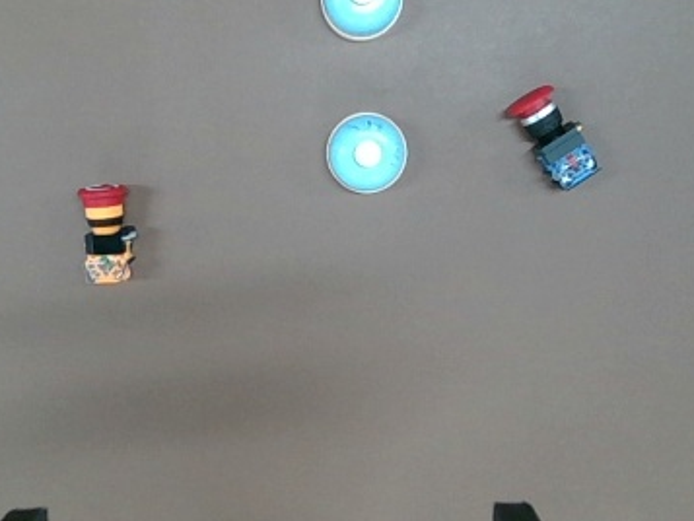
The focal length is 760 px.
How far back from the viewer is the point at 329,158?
590mm

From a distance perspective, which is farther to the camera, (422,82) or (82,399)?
(82,399)

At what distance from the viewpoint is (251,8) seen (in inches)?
23.18

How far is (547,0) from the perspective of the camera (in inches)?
23.14

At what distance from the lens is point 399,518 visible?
0.655 metres

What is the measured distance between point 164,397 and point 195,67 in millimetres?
277

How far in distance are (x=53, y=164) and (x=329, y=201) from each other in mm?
228

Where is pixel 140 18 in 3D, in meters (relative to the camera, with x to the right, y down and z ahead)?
(-0.164, -0.193, 0.589)

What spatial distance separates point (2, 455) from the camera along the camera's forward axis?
2.119 ft

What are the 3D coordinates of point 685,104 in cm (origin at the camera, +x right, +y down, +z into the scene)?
(26.8, -12.4, 60.0)

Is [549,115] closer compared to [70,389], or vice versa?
[549,115]

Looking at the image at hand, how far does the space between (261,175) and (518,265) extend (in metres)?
0.222

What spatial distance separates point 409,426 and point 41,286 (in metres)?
0.331

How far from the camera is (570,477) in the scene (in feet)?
2.131

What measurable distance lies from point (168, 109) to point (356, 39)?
6.34 inches

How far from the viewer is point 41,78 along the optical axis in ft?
1.954

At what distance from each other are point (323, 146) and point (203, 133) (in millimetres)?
98

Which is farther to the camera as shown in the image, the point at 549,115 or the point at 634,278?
the point at 634,278

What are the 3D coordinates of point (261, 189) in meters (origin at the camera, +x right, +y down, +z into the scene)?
(-0.070, -0.058, 0.611)

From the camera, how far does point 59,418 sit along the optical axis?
640 mm

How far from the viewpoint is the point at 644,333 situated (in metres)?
0.630
